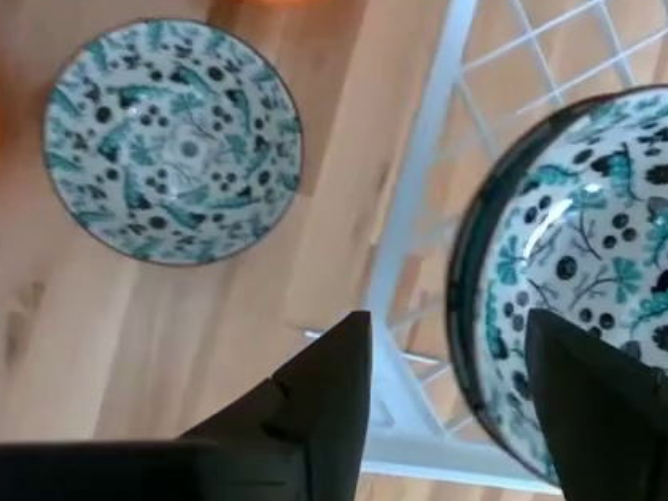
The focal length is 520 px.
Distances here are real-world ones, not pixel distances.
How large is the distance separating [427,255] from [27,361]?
0.247m

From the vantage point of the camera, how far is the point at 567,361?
7.9 cm

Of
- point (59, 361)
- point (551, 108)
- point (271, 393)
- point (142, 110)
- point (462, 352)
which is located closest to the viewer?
point (271, 393)

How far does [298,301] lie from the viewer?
0.340 meters

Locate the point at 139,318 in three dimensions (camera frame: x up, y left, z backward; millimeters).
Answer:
(-41, 115, -326)

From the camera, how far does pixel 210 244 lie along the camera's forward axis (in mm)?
285

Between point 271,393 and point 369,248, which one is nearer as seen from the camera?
point 271,393

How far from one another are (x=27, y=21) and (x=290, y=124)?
156mm

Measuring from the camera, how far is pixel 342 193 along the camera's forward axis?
0.337m

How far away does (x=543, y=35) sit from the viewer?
348 mm

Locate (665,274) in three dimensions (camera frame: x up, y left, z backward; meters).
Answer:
(-0.009, -0.120, -0.171)

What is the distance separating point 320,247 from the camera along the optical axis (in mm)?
339

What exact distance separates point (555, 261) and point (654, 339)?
1.77 inches

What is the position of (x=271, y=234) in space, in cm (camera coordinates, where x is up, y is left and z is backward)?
(1.0, 3.8, -33.3)

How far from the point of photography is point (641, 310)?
0.578 feet

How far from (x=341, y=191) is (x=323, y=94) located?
6.2cm

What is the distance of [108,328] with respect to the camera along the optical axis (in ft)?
1.064

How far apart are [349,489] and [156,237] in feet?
0.752

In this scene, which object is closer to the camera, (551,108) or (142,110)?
(142,110)

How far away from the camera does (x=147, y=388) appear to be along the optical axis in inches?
13.04

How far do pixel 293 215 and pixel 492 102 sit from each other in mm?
158

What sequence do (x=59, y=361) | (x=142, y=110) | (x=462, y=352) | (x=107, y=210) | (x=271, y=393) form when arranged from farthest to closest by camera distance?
(x=59, y=361)
(x=142, y=110)
(x=107, y=210)
(x=462, y=352)
(x=271, y=393)

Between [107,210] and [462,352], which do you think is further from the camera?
[107,210]
